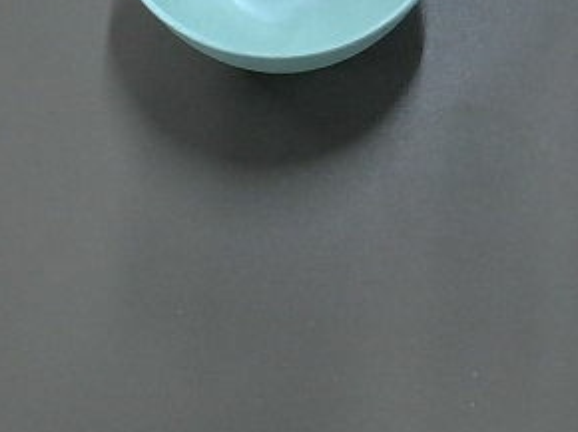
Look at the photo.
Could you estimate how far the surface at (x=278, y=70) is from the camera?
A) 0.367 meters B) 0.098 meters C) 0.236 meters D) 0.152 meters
A
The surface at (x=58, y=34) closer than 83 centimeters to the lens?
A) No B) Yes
B
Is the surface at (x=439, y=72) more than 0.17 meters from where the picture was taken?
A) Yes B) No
A
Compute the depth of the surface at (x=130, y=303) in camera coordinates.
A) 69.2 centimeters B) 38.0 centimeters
B
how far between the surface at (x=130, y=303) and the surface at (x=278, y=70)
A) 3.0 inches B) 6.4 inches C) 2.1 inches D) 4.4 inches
D
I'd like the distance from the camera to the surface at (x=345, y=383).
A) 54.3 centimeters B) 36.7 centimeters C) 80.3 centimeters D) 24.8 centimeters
B
